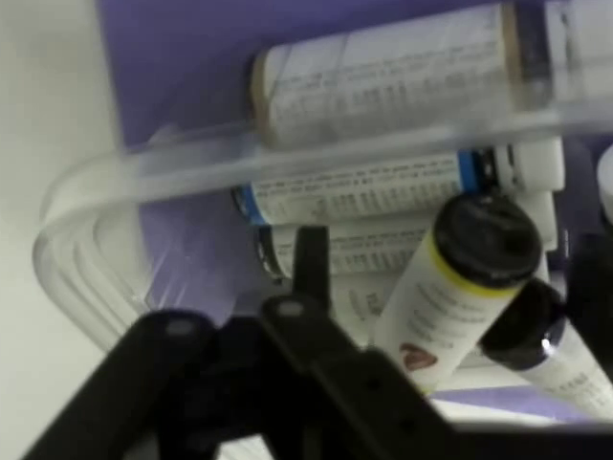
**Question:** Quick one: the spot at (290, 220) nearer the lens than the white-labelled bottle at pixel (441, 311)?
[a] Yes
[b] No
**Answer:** b

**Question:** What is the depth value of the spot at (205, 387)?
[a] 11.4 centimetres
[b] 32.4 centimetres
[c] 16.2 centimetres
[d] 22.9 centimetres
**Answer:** a

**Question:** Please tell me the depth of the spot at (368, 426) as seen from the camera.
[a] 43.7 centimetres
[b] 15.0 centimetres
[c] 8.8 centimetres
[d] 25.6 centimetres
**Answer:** c

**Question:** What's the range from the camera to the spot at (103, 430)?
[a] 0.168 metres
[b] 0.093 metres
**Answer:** b

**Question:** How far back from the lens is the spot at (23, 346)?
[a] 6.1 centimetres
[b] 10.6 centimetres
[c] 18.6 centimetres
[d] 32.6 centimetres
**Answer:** d

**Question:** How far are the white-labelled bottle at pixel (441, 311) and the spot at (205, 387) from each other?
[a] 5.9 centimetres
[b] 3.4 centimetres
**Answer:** a

